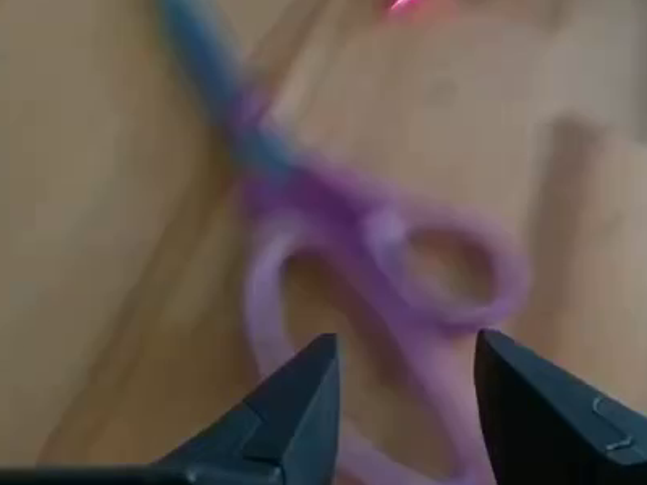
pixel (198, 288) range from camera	14.0cm
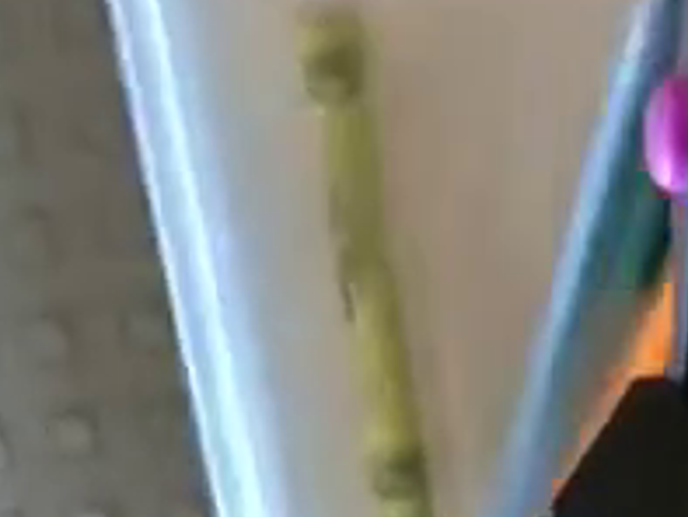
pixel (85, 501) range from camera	21.5cm
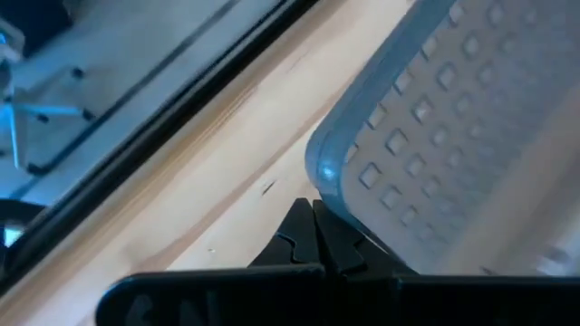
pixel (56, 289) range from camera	24.5cm
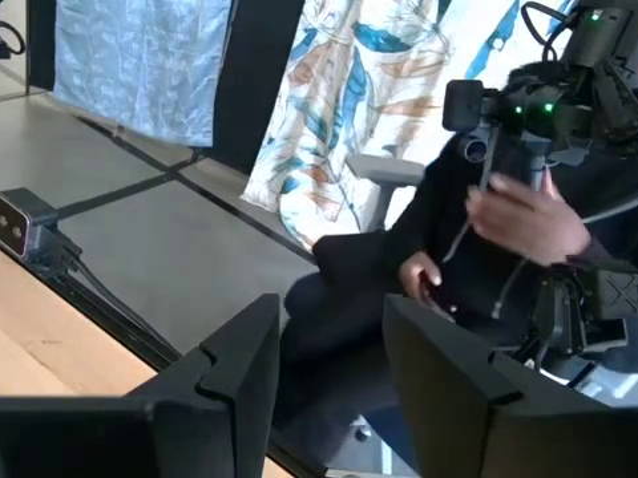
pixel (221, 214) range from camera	207.8cm
